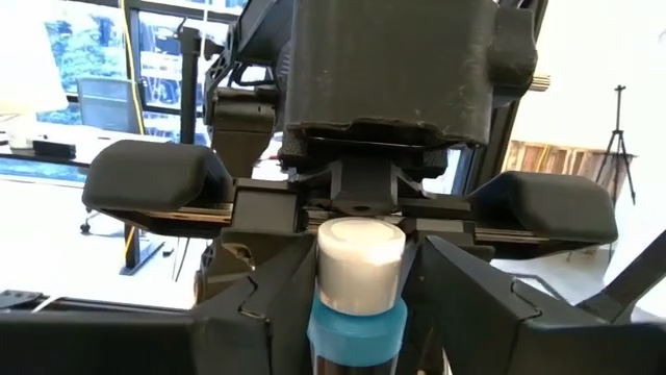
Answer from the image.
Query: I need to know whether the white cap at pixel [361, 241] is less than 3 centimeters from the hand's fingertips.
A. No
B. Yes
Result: B
